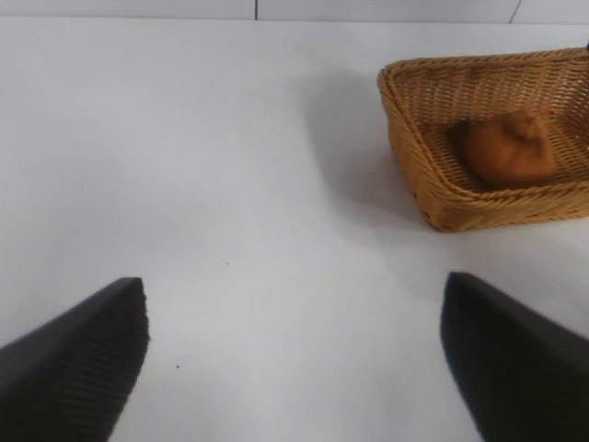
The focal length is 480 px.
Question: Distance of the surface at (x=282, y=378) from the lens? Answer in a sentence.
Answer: The estimated depth of the surface at (x=282, y=378) from the camera is 35.4 cm.

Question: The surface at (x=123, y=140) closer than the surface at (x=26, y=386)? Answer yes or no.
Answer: no

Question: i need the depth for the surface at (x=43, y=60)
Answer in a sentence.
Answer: From the viewpoint of this photo, the surface at (x=43, y=60) is 56.5 cm away.

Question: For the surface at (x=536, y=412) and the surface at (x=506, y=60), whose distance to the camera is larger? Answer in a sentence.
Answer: Looking at the surface at (x=536, y=412) and the surface at (x=506, y=60), the one further back is the surface at (x=506, y=60).

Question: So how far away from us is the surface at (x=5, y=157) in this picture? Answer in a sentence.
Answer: From the viewpoint of this photo, the surface at (x=5, y=157) is 46.4 cm away.

